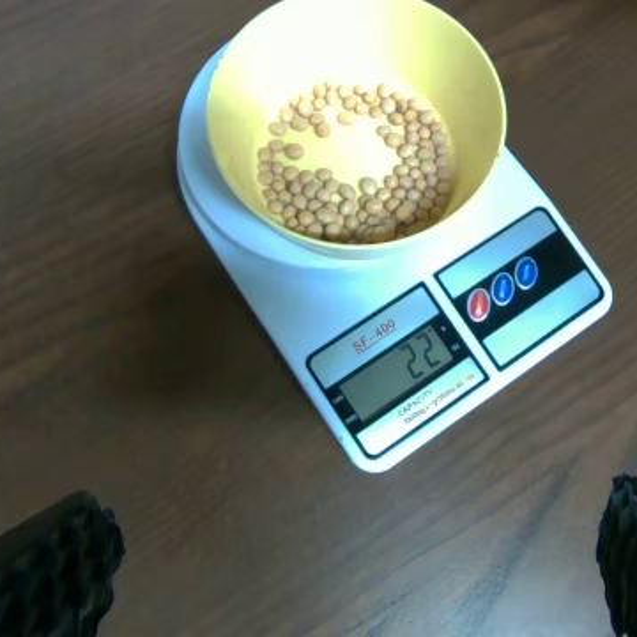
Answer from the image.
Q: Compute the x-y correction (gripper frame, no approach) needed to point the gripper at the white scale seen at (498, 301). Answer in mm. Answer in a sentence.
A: To line the gripper up with the white scale seen at (498, 301) in its own frame, it should move 66 mm right and 42 mm down.
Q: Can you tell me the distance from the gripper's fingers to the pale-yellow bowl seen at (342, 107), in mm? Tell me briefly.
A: About 226 mm from the pale-yellow bowl seen at (342, 107).
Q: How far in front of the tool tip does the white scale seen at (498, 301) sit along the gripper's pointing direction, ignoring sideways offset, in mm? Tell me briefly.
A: Approx. 181 mm.
